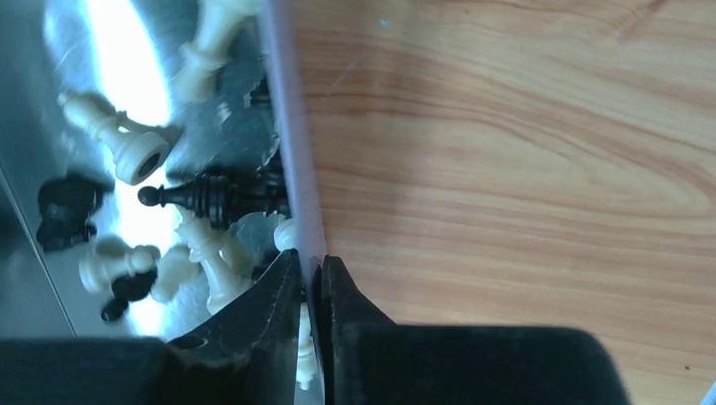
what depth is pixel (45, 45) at That's 135 millimetres.
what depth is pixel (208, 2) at That's 130 millimetres.
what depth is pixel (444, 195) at That's 167 millimetres.
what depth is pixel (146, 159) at That's 146 millimetres.
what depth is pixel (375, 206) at That's 167 millimetres.
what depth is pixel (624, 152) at That's 166 millimetres.
